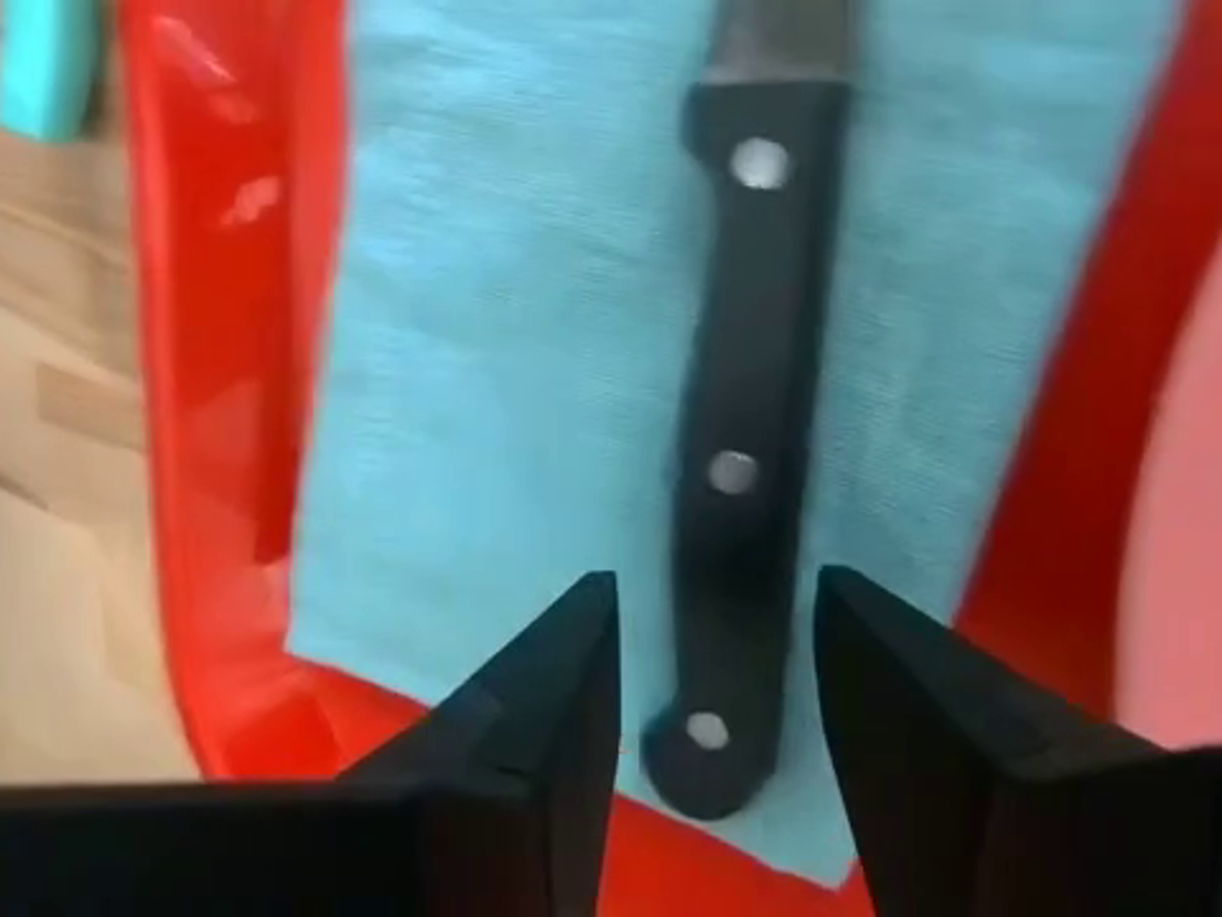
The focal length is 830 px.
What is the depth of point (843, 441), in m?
0.12
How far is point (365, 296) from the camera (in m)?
0.15
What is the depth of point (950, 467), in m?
0.11
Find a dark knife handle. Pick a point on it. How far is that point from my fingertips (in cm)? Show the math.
Where the fingertips would meet: pixel (707, 601), depth ≈ 10.9 cm
Dark knife handle: pixel (762, 128), depth ≈ 10.9 cm
Ahead = object depth - fingertip depth = 10.9 - 10.9 = 0.0 cm
Right of the fingertips ≈ 0.7 cm
Down from the fingertips ≈ -6.2 cm
Total distance = sqrt(ahead^2 + right^2 + down^2) = sqrt(0.0^2 + 0.7^2 + (-6.2)^2) = 6.2 cm
